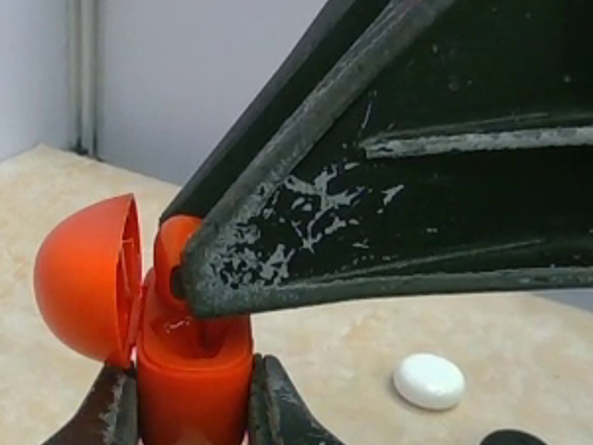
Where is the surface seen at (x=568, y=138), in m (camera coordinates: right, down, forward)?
(0.040, -0.012, 0.120)

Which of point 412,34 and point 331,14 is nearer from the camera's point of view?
point 412,34

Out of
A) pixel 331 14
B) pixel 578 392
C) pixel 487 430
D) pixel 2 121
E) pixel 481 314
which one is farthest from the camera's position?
pixel 2 121

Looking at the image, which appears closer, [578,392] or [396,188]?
[396,188]

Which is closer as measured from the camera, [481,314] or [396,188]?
[396,188]

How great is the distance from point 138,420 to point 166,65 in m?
0.777

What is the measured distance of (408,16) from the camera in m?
0.115

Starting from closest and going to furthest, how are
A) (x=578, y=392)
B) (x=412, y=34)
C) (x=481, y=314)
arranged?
(x=412, y=34)
(x=578, y=392)
(x=481, y=314)

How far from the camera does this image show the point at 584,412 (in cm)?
57.0

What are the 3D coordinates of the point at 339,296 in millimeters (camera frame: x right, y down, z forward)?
(7, 12, 126)

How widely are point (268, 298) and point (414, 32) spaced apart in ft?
0.148

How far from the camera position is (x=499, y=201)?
13.0 cm

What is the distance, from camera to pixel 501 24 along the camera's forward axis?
0.403 ft

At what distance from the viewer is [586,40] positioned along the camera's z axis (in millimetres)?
127

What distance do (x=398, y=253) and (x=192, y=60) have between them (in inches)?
29.97

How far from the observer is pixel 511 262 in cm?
13.0

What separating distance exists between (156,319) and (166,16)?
770 millimetres

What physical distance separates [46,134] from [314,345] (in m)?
0.471

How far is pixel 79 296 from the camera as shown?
0.396 feet

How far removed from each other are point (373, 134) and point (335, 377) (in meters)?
0.462

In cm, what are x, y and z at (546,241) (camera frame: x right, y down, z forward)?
(4.1, 0.3, 13.4)

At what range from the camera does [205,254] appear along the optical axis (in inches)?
4.66

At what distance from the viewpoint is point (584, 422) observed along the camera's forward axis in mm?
560
